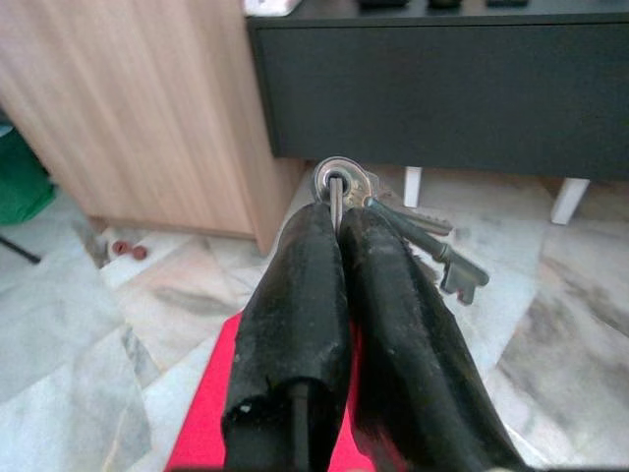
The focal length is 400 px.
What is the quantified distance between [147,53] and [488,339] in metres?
0.898

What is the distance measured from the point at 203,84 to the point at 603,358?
0.971 metres

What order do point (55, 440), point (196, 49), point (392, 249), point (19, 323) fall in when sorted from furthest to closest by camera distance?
point (19, 323) > point (55, 440) > point (196, 49) > point (392, 249)

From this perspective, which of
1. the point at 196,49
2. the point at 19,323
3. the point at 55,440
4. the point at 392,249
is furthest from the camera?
the point at 19,323

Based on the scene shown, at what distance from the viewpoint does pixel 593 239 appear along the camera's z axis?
3.331 feet

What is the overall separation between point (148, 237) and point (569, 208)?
1172 mm

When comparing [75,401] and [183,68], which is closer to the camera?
[183,68]

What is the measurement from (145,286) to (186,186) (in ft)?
0.997

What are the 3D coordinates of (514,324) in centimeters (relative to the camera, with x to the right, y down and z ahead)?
(45.3, 20.7, 87.7)

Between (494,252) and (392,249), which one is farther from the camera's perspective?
(494,252)

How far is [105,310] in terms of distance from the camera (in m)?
1.004

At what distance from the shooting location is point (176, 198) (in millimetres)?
989

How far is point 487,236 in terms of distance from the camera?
1.060m

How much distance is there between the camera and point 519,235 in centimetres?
105.1

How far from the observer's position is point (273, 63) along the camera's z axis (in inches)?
33.44

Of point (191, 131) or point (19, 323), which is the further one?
point (19, 323)

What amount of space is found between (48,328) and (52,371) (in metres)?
0.127

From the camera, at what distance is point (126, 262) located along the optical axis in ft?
3.646

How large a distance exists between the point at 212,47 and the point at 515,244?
0.865 m

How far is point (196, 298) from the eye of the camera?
39.43 inches

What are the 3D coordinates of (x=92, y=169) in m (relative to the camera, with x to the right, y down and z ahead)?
(-0.552, -0.159, 0.988)

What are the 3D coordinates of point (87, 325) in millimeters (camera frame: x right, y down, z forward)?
(-558, 232, 977)

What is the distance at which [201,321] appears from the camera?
0.952m
